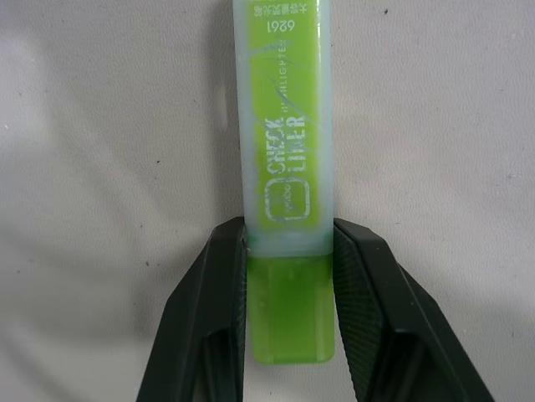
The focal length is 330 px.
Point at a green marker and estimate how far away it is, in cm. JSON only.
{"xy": [286, 168], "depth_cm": 8.9}
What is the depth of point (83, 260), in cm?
11.5
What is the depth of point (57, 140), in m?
0.11
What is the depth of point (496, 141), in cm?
9.9
